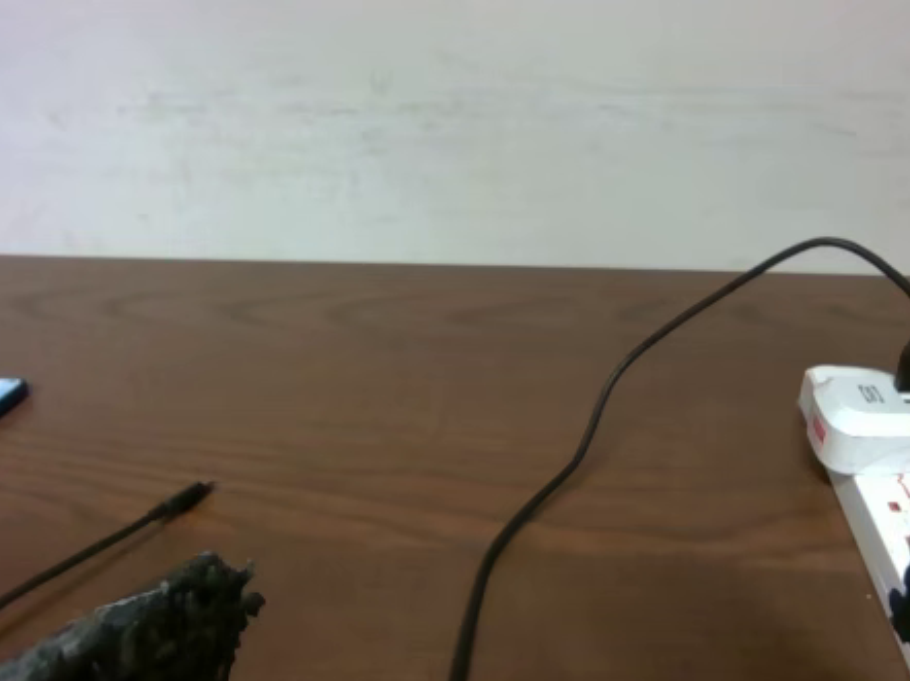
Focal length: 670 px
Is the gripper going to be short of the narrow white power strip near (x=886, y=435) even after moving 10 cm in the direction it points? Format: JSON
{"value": true}
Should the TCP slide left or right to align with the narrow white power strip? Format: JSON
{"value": "right"}
